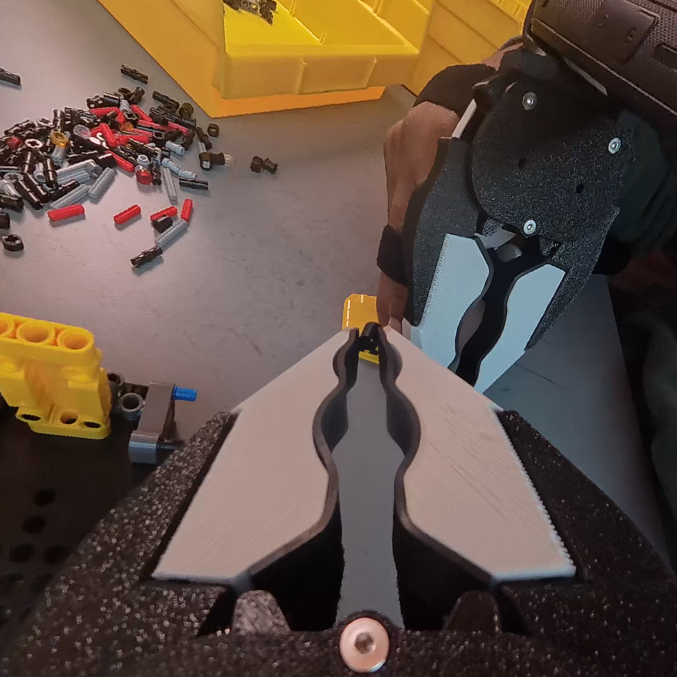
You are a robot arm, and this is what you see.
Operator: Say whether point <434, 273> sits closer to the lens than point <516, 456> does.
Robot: Nope.
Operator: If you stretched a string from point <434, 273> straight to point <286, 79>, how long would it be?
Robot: approx 8.6 inches
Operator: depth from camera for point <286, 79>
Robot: Depth: 12.4 inches.
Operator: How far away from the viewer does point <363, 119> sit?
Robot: Close to 15.7 inches.
